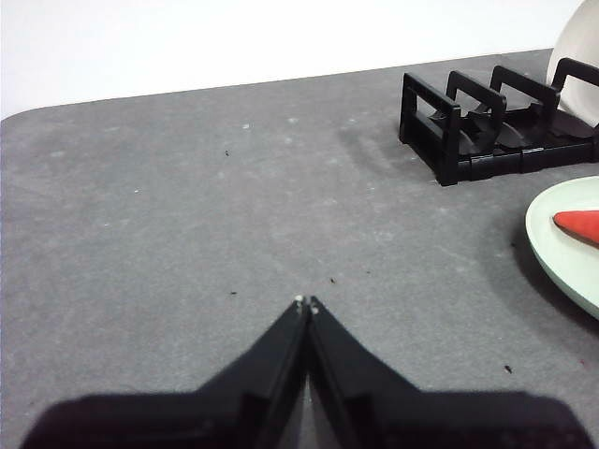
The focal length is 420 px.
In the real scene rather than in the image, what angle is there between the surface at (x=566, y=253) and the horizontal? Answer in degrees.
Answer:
3
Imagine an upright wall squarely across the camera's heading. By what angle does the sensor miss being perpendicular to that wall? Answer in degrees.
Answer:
55
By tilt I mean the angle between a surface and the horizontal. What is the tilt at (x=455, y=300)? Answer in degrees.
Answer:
0
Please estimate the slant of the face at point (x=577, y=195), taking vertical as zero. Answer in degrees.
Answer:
47
